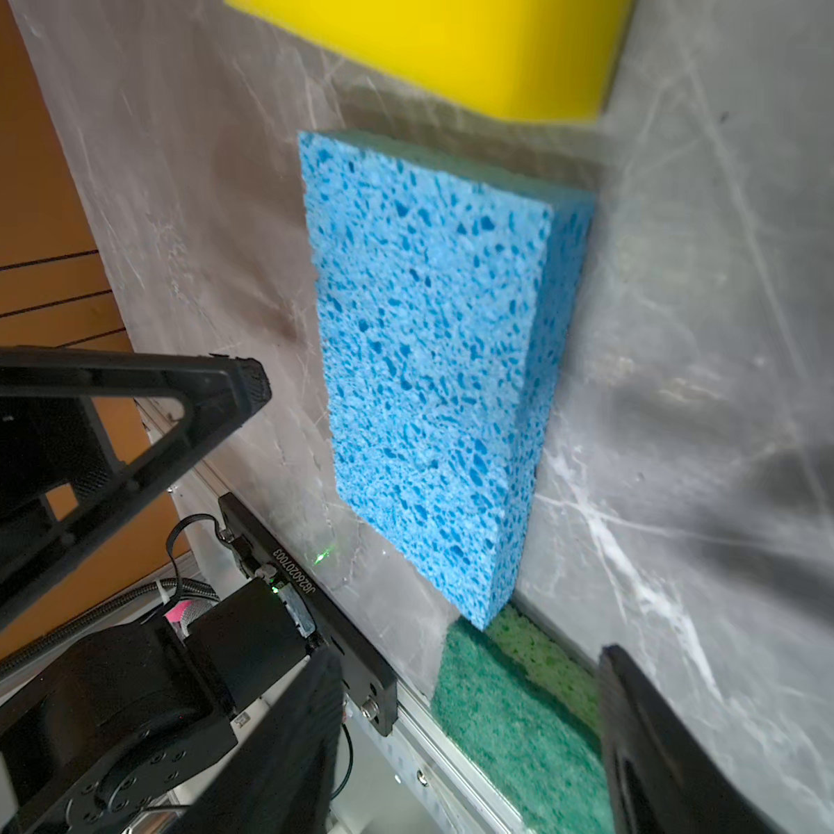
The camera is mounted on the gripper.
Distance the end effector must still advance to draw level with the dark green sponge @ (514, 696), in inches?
About 1 inch, forward only.
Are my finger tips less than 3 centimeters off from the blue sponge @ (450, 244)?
no
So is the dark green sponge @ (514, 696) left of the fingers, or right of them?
Looks like right.
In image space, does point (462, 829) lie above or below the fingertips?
In the camera image, point (462, 829) is below the fingertips.
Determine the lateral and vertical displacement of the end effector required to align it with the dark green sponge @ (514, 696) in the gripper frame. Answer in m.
Move the gripper 0.02 meters right and 0.05 meters down.
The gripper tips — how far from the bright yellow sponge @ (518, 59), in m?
0.10 meters, roughly.
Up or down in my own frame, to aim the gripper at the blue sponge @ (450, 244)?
To aim directly at the blue sponge @ (450, 244), the end effector must shift, in its own frame, up.
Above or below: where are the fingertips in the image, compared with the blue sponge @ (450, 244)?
In the image, the fingertips are below the blue sponge @ (450, 244).
